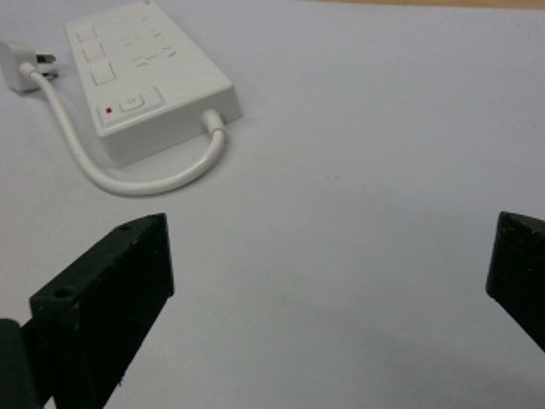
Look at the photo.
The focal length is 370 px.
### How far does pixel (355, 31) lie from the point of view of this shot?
0.310 metres

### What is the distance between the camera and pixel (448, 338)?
0.129 metres

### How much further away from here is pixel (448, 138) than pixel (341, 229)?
0.030 metres

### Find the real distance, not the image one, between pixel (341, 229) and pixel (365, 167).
0.044 metres

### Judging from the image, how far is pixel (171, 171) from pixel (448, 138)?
0.160 metres

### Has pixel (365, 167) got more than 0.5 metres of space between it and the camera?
no

